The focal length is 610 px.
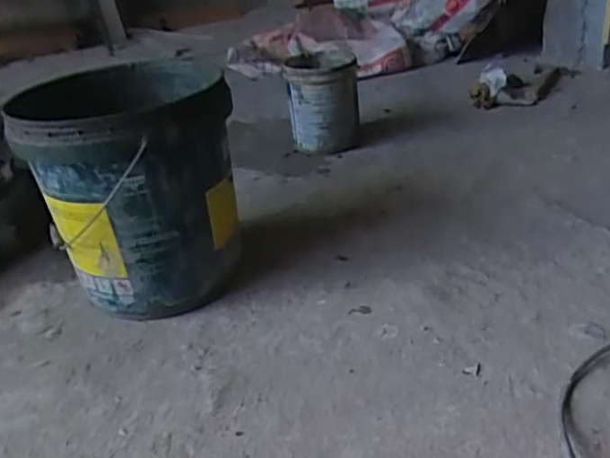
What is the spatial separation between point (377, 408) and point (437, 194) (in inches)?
21.61

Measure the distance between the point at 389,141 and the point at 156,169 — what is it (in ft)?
2.408

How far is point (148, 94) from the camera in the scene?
1.045m

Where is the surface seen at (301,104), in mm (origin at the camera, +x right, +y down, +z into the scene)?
(-6, -271, 1341)

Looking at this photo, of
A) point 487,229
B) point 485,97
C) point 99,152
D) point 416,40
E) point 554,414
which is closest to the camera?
point 554,414

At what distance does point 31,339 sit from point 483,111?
110.1 centimetres

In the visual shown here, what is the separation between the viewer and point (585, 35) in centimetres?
171.2

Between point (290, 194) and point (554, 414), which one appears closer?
point (554, 414)

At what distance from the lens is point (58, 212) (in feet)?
2.881

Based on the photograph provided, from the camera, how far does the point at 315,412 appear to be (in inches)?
29.21

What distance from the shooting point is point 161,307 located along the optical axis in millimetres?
919

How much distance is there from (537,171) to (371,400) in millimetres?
674

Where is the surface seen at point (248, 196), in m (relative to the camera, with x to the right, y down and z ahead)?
(-0.114, -0.067, 1.264)

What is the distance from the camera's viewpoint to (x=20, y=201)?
119.2 centimetres

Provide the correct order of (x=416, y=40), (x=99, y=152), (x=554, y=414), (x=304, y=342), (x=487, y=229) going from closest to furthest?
(x=554, y=414)
(x=99, y=152)
(x=304, y=342)
(x=487, y=229)
(x=416, y=40)

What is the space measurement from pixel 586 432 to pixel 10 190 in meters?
1.069

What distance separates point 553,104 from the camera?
1.516 metres

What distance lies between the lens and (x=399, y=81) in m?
1.824

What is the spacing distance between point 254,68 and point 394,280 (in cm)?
124.2

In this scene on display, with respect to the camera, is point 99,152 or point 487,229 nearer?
point 99,152

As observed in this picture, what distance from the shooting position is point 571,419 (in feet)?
2.250

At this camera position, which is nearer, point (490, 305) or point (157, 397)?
point (157, 397)

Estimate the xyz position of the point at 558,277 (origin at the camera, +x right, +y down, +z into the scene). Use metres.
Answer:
(0.391, 0.074, 0.926)
